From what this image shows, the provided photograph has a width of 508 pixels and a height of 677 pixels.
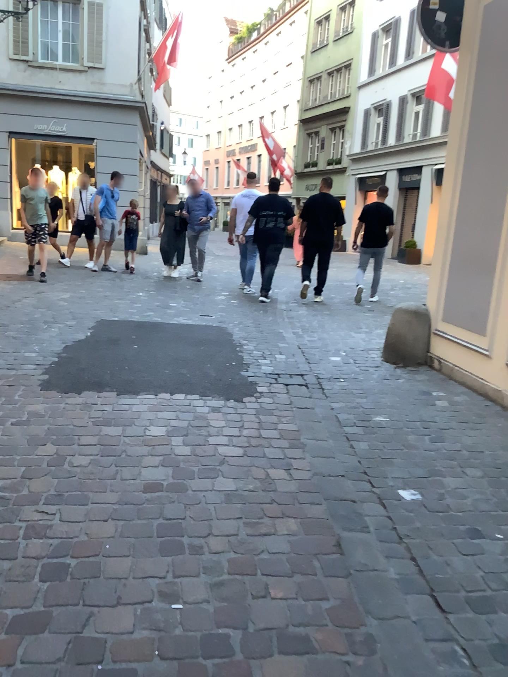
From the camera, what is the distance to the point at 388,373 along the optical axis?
14.3 feet

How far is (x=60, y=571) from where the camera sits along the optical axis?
71.5 inches

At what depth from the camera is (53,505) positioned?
2.20 m

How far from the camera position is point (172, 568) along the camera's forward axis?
6.18 feet

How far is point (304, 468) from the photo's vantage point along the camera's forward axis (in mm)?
2729

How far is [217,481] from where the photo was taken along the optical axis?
251 cm

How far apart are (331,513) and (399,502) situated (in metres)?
0.34

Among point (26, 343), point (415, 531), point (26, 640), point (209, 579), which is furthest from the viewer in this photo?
point (26, 343)

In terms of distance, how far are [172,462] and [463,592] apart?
135 centimetres

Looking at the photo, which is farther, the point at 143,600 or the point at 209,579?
the point at 209,579

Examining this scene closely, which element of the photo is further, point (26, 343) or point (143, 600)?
point (26, 343)

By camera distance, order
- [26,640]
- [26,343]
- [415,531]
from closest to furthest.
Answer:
1. [26,640]
2. [415,531]
3. [26,343]

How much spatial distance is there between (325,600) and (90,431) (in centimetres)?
160

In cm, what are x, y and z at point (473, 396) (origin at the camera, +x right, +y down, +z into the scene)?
(151, 45, 386)

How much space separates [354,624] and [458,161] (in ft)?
11.3

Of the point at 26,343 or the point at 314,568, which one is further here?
the point at 26,343

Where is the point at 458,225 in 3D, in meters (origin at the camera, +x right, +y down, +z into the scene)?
(1.52, -0.79, 4.20)

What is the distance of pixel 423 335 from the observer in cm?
465

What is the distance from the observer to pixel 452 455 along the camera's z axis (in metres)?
2.94

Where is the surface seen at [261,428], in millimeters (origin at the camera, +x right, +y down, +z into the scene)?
(50, 547, 3176)

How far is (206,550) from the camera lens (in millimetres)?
2002

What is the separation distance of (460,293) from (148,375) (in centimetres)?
235

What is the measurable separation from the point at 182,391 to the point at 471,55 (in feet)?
10.1
